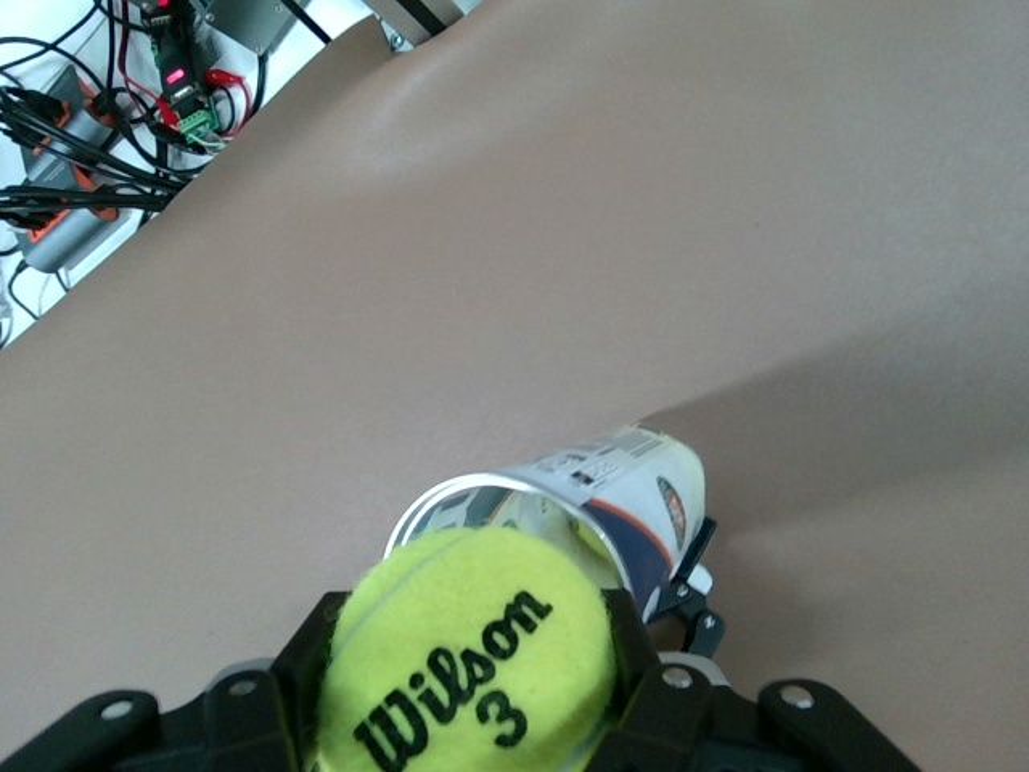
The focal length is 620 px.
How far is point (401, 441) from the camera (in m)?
0.425
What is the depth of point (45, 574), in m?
0.570
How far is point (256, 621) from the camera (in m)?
0.478
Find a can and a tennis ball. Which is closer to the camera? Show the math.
Can: at (616, 499), depth ≈ 18.7 cm
Tennis ball: at (473, 652), depth ≈ 12.1 cm
Depths: 12.1 < 18.7
Closer: tennis ball
